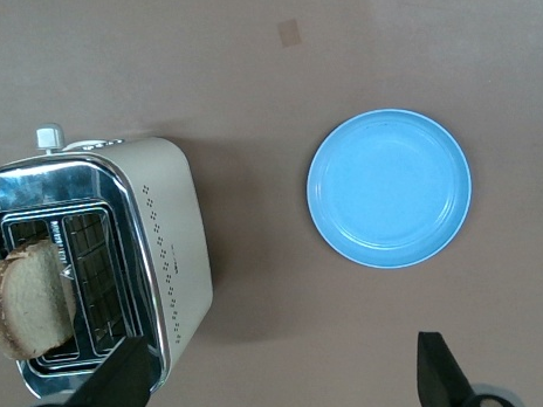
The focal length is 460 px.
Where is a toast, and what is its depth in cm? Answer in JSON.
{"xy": [25, 297], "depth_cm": 39.7}
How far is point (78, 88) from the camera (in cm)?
57.0
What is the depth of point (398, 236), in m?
0.577
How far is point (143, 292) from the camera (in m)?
0.422
